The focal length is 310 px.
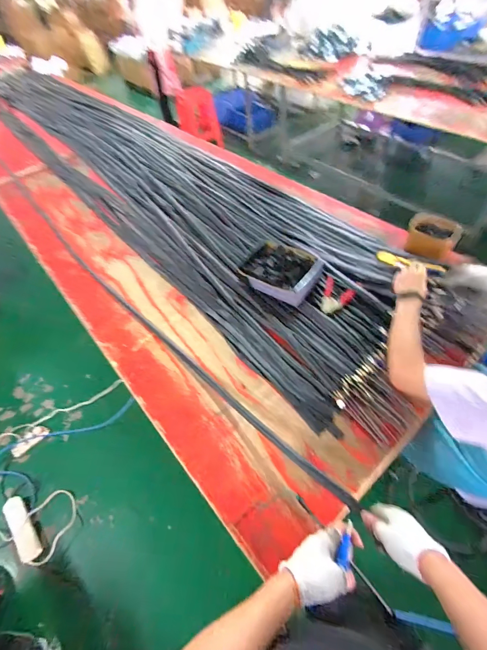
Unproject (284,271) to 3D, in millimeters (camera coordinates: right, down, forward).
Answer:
(139, -182, 1074)

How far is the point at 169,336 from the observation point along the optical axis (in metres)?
1.079

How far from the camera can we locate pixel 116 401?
1.818 m

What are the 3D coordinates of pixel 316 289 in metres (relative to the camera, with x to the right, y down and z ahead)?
(0.249, -0.122, 1.078)

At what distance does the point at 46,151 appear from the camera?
197.1cm

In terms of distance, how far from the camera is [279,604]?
464 millimetres

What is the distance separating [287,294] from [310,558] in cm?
72.5

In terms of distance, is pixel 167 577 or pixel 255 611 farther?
pixel 167 577

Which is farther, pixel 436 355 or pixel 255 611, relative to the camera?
pixel 436 355

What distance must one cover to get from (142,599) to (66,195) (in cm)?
187.4

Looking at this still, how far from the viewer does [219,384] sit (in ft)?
3.055

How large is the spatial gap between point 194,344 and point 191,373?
0.114m

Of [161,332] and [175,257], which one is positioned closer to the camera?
[161,332]

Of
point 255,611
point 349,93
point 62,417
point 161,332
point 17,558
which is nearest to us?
point 255,611

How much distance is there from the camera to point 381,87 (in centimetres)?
222.7

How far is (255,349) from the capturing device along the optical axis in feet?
3.333

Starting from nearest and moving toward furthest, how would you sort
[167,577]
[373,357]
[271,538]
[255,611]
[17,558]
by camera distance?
1. [255,611]
2. [271,538]
3. [373,357]
4. [167,577]
5. [17,558]

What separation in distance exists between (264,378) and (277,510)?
1.151ft

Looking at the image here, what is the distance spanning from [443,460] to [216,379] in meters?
0.665

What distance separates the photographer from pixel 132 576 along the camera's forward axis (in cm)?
124.5

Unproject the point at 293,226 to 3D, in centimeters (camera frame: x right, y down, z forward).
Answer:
(22.3, -43.8, 140.1)

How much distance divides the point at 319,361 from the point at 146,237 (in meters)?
0.977

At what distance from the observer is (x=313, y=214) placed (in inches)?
56.90
